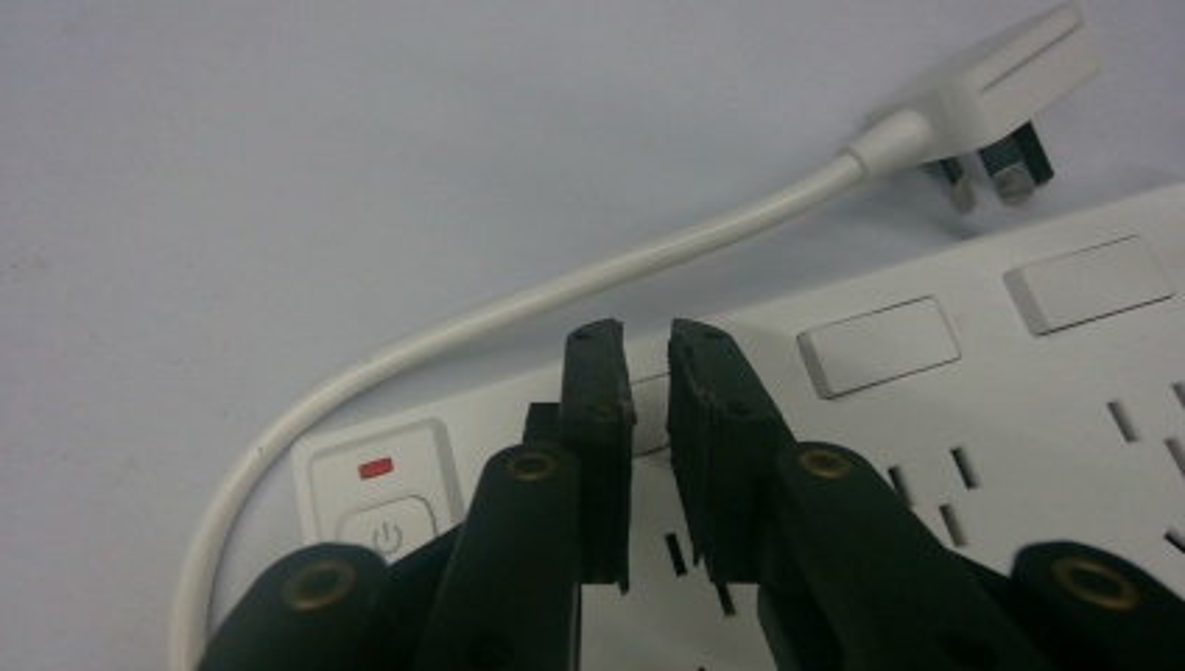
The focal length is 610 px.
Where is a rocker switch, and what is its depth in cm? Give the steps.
Pixel: (878, 345)
Endpoints: (808, 368), (946, 324)
Span in pixels = √((946 - 808)² + (368 - 324)²) = 145 px
Real span ≈ 2.9 cm
Distance from the camera = focal length × real span / span in pixels = 610 × 2.9 / 145 = 12.2 cm
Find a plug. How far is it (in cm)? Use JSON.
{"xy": [985, 96], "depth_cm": 12.2}
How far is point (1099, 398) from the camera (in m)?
0.12
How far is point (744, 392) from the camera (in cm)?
7.8
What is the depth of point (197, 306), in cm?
16.2
